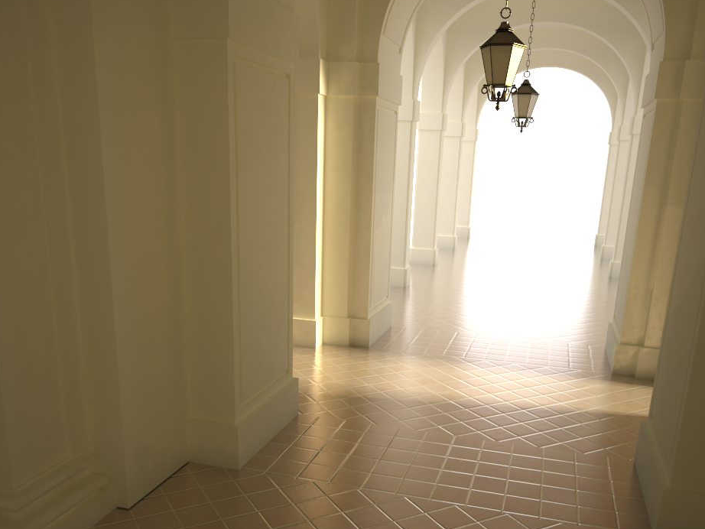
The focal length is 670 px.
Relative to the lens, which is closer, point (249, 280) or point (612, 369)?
point (249, 280)

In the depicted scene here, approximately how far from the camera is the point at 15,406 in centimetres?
441

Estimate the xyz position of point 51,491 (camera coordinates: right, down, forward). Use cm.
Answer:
(-219, 164, 470)

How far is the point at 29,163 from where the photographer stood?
14.9 feet

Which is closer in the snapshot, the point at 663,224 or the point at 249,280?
the point at 249,280

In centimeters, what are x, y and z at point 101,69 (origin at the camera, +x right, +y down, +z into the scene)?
(-166, -127, 468)

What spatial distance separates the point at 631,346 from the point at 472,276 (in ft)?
26.9

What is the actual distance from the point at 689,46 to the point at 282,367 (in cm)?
624

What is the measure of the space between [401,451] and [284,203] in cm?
268

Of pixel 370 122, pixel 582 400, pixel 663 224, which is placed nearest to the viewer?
pixel 582 400

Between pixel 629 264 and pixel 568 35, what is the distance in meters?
13.6

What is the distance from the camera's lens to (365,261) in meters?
10.0

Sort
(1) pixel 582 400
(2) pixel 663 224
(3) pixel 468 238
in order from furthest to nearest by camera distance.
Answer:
1. (3) pixel 468 238
2. (2) pixel 663 224
3. (1) pixel 582 400

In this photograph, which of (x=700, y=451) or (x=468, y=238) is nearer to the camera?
(x=700, y=451)

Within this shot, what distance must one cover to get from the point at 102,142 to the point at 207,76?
1154 millimetres

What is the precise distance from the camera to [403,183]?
15.0 meters

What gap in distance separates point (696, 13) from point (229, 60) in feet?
19.8

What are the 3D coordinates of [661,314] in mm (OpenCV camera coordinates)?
(4088, 662, 8845)

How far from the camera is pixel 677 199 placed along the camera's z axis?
28.4ft

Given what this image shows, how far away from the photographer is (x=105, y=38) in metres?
4.71

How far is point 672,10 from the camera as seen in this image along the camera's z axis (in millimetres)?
8529

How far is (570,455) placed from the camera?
637cm

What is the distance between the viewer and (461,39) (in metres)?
18.0
